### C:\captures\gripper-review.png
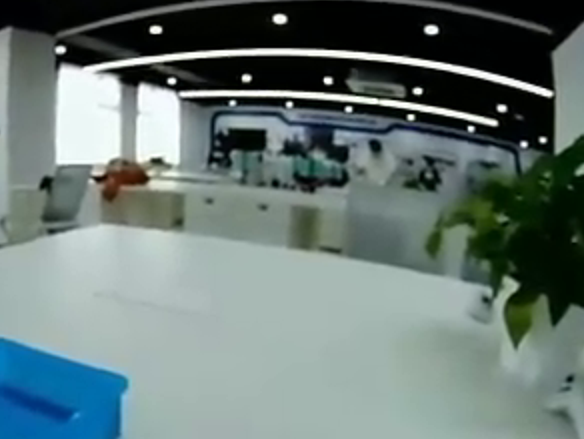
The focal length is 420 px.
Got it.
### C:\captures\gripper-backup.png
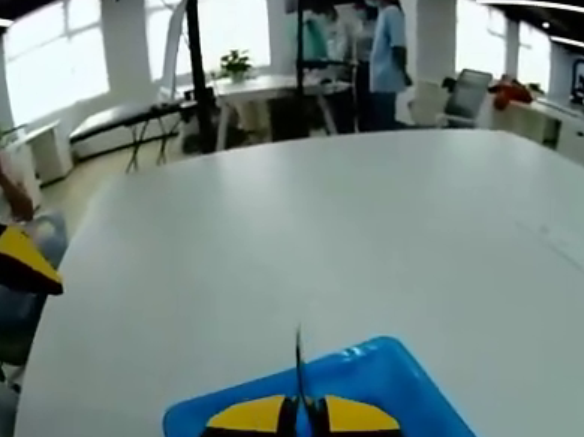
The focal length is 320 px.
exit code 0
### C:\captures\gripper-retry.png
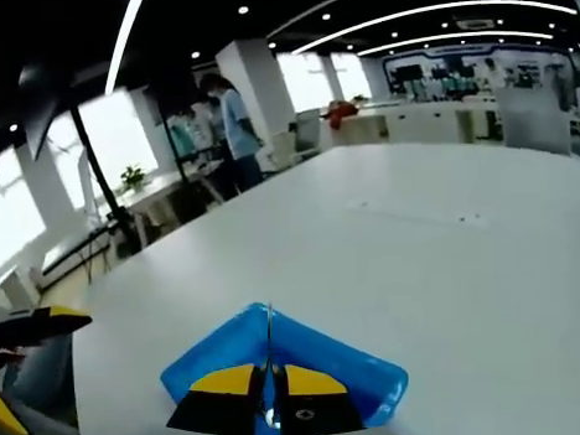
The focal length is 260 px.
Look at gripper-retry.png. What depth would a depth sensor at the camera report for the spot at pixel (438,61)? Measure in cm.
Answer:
398 centimeters
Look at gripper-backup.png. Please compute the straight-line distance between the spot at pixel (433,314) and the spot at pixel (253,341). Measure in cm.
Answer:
14 centimeters
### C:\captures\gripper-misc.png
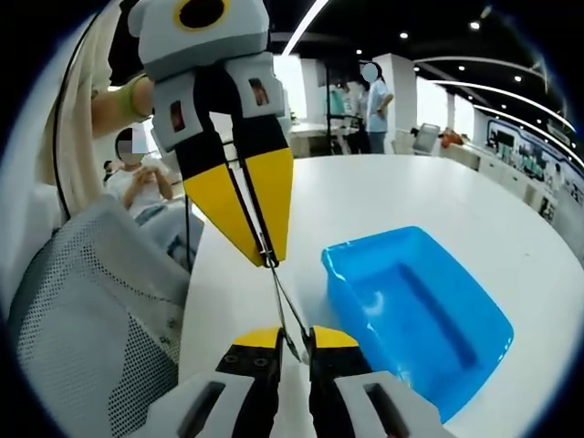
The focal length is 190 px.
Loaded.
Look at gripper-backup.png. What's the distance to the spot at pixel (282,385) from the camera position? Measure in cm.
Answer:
14 centimeters
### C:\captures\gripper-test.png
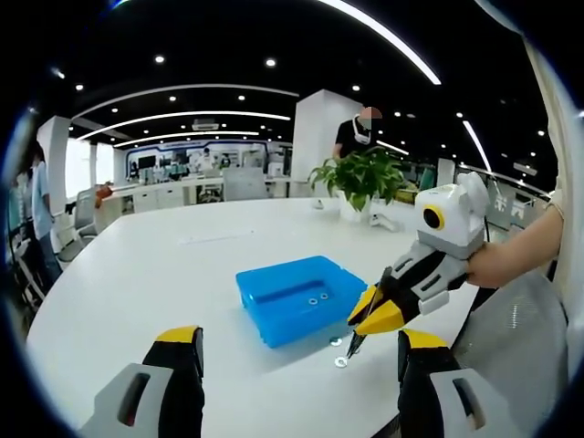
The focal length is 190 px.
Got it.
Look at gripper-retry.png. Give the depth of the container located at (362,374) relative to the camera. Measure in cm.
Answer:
16 centimeters
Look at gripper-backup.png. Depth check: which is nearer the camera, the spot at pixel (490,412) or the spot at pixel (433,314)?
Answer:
the spot at pixel (490,412)
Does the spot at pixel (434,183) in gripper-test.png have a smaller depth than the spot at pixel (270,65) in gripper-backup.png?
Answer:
yes
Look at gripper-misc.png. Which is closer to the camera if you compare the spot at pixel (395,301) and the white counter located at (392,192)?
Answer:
the spot at pixel (395,301)
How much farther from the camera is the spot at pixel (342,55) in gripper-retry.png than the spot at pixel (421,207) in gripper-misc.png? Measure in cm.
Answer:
525 centimeters
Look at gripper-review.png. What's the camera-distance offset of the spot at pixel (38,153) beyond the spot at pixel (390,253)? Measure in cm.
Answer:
199 centimeters
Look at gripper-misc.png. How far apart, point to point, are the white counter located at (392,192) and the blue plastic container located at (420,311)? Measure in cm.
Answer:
31 centimeters
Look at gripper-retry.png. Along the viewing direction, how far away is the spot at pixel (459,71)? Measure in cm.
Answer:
363 centimeters
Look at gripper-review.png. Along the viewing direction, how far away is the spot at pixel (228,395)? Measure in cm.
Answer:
40 centimeters
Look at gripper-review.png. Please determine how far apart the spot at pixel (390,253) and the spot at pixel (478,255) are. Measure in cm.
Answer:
123 centimeters
